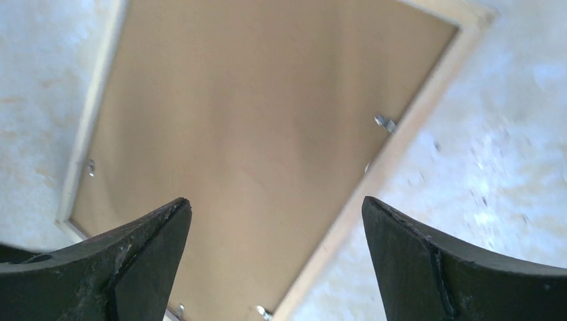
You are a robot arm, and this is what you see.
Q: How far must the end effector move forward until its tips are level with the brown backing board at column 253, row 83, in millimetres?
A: Roughly 162 mm.
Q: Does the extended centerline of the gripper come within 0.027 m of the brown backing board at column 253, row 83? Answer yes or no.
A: No.
